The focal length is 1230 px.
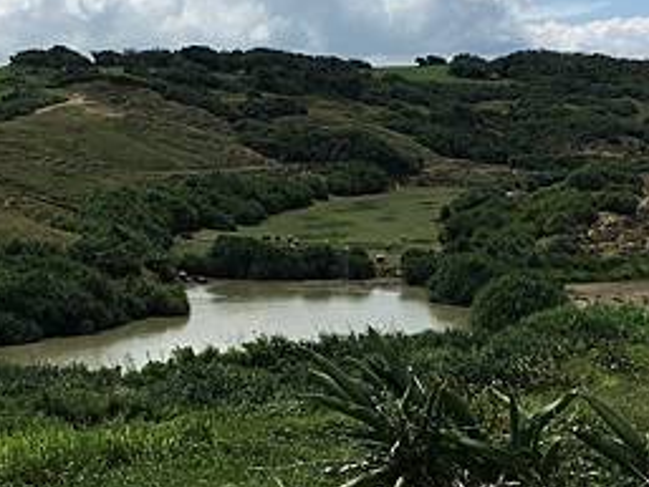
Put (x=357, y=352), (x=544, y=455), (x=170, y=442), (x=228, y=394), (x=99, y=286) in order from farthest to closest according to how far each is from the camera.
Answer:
(x=99, y=286)
(x=357, y=352)
(x=228, y=394)
(x=170, y=442)
(x=544, y=455)

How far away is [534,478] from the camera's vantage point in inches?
265

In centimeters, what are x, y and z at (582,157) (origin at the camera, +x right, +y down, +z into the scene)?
(1656, -551, 7926)

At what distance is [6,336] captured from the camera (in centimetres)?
3000

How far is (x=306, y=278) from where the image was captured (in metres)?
45.6

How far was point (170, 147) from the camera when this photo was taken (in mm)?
71515

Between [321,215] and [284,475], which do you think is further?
[321,215]

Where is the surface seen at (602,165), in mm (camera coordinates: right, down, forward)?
(13354, -3758, 59289)

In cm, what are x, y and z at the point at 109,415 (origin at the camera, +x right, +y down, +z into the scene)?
(-301, 241, 1710)

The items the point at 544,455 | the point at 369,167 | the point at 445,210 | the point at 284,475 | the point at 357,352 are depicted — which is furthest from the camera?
the point at 369,167

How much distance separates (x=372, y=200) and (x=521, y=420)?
204 ft

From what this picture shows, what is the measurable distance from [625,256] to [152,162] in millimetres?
28714

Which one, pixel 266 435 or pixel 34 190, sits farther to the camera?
pixel 34 190

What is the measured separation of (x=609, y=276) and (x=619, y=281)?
2.31 ft

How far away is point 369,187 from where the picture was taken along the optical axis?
241 ft

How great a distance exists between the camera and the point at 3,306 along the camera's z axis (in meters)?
30.6

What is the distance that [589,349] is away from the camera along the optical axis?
75.4ft

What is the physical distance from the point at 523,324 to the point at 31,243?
56.9 feet

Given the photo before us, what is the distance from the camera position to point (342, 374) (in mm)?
7788

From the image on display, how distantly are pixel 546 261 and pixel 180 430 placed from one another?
32649 mm

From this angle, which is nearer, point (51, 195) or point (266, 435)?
point (266, 435)

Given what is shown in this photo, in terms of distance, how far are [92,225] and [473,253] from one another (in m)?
14.4

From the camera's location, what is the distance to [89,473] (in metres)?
11.4
